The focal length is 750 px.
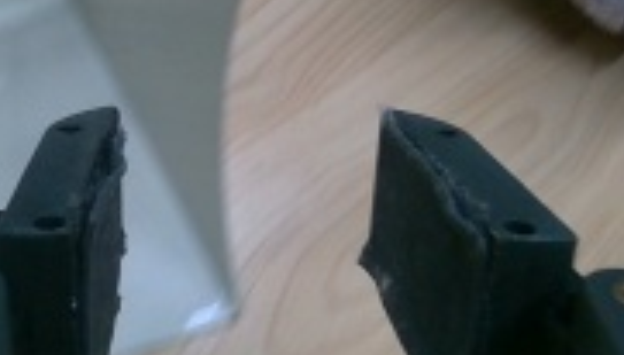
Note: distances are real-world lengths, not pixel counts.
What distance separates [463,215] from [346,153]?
130mm

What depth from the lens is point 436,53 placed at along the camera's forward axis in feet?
0.84

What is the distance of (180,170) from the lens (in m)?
0.19

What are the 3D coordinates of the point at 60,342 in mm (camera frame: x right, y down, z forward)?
(-25, 17, 73)

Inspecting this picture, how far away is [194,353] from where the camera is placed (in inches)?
6.27

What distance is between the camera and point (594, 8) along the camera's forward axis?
0.26 meters

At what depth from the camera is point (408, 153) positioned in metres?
0.10

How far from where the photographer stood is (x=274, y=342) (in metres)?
0.17

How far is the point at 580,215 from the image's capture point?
0.22 metres

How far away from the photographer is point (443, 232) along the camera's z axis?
3.42 inches

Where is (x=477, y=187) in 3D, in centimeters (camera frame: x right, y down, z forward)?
(1.7, 0.1, 8.7)

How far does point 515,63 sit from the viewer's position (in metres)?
0.26

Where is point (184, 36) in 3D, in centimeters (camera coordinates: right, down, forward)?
(-2.9, -3.2, 16.8)

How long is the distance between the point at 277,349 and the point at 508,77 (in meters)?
0.14

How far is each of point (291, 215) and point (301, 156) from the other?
2.2 cm
